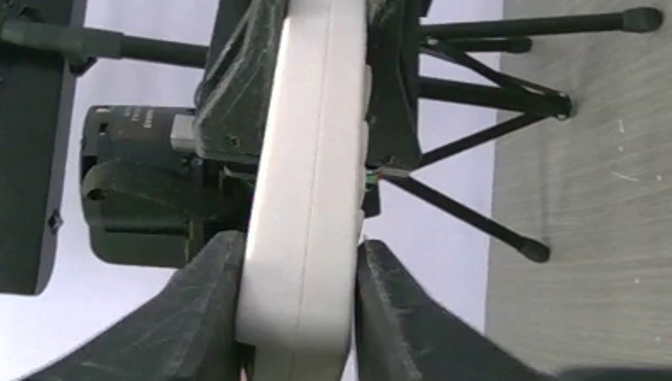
| the surface at <102, 299> or the surface at <595, 212> nearer camera | The surface at <595, 212> |
| the surface at <14, 278> distance to camera | 23.0 inches |
| estimated depth of the surface at <581, 4> | 25.6 inches |
| farther of the surface at <150, 92> and the surface at <68, 361> | The surface at <150, 92> |
| lens-to-surface at <297, 16> distance | 6.7 inches |
